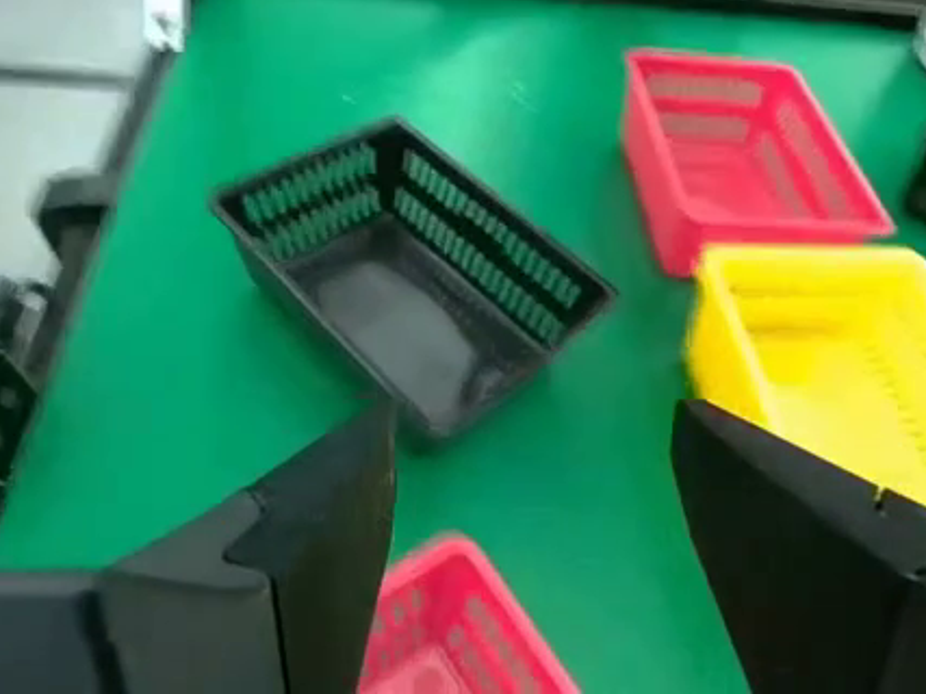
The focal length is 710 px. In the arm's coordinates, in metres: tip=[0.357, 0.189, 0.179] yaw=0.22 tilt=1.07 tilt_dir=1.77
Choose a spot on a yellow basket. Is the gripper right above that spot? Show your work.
Yellow basket: pixel (838, 348)
Spot straight below the gripper: (483, 671)
Error right in the image ≈ 0.179 m
Error up in the image ≈ 0.155 m
Image right, in the arm's axes = (cos(yaw), sin(yaw)) = (cos(0.22), sin(0.22)) = (0.976, 0.218)
Image up, in the arm's axes = (-sin(yaw), cos(yaw)) = (-0.218, 0.976)
Move = error right * image right + error up * image up = 0.179 * (0.976, 0.218) + 0.155 * (-0.218, 0.976) = (0.141, 0.190) m
Goal = tip + move = (0.357, 0.189) + (0.141, 0.190) = (0.498, 0.379) m
Length of the move = sqrt(0.141^2 + 0.190^2) = 0.237 m
Lined up (within 0.02 m)? 0.237 >= 0.02, so no
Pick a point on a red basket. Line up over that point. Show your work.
Red basket: pixel (747, 172)
Spot straight below the gripper: (483, 671)
Error right in the image ≈ 0.172 m
Error up in the image ≈ 0.299 m
Image right, in the arm's axes = (cos(yaw), sin(yaw)) = (cos(0.22), sin(0.22)) = (0.976, 0.218)
Image up, in the arm's axes = (-sin(yaw), cos(yaw)) = (-0.218, 0.976)
Move = error right * image right + error up * image up = 0.172 * (0.976, 0.218) + 0.299 * (-0.218, 0.976) = (0.103, 0.329) m
Goal = tip + move = (0.357, 0.189) + (0.103, 0.329) = (0.460, 0.518) m
Length of the move = sqrt(0.103^2 + 0.329^2) = 0.345 m
Lined up already (within 0.02 m)? 0.345 >= 0.02, so no
